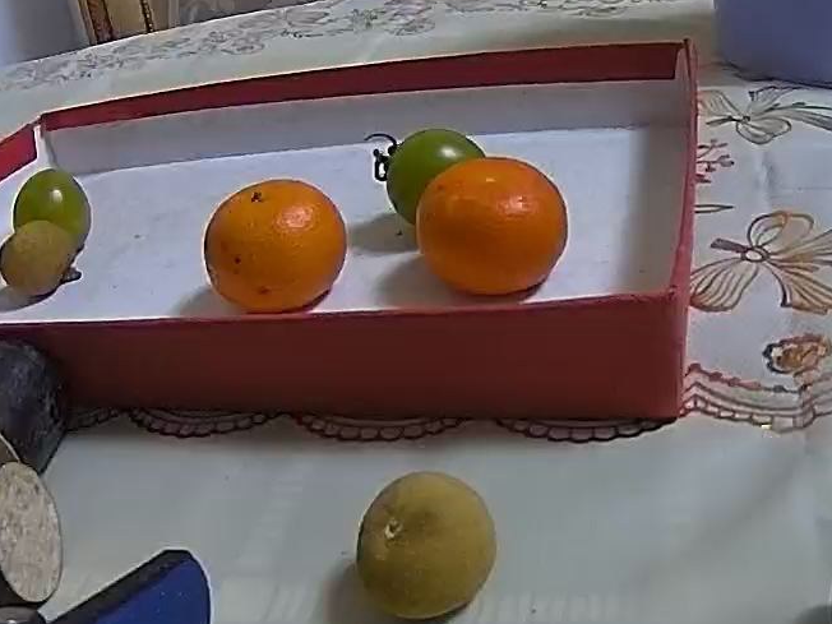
Q1. To get to the yellow-green fruit located at (423, 541), does the orange located at (274, 235) need to travel up or down in the frame?
A1. Down.

Q2. Image-space vertical direction of the yellow-green fruit located at (423, 541) relative to the red tray located at (139, 333): up or down?
A2. Down.

Q3. For the yellow-green fruit located at (423, 541), the stationary target, which direction must the red tray located at (139, 333) be moved horizontally in the image?
A3. Right.

Q4. Find the orange located at (274, 235) in the image. Is the yellow-green fruit located at (423, 541) to the right or left of it?
A4. Right.

Q5. With fingers that open to 1 cm, is the yellow-green fruit located at (423, 541) too wide for the gripper to close around it? Yes or no?
A5. Yes.

Q6. The orange located at (274, 235) is the target. Does the yellow-green fruit located at (423, 541) need to go farther from the camera or closer to it to reach it? Answer with one word.
A6. Farther.

